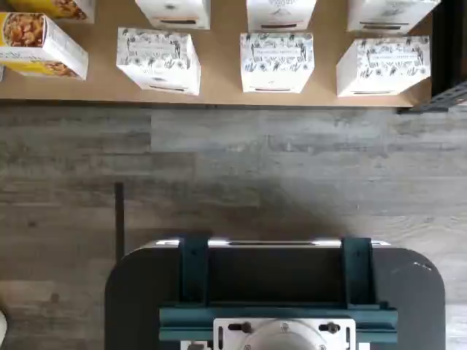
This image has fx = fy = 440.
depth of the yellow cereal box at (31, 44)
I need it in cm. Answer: Depth: 73.3 cm.
